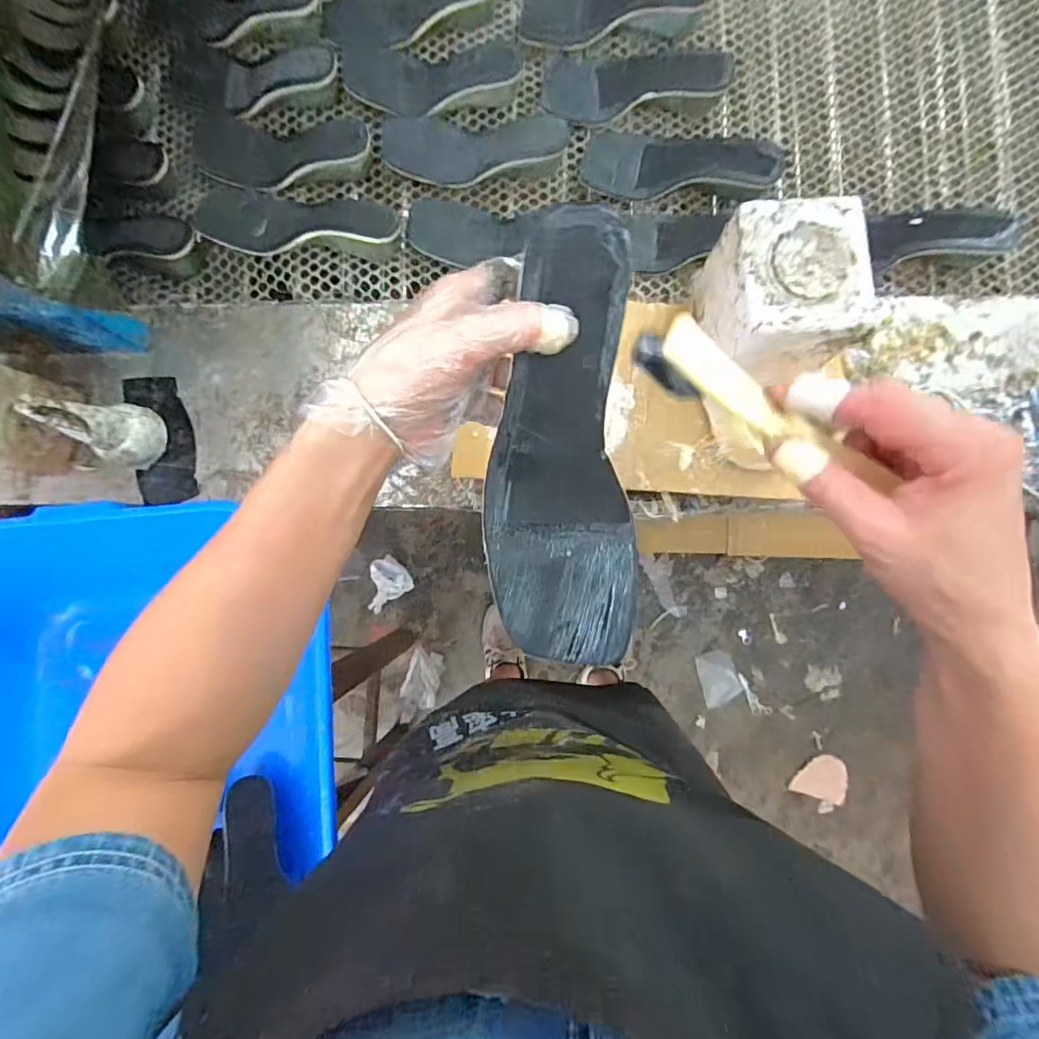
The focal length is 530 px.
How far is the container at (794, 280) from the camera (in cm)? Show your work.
Opposite edges: (783, 200), (783, 383)
Real span ≈ 16.2 cm
Span in pixels = 383 − 200 = 183 px
Depth = focal length × real span ÷ span in pixels = 530 × 16.2 ÷ 183 = 46.9 cm
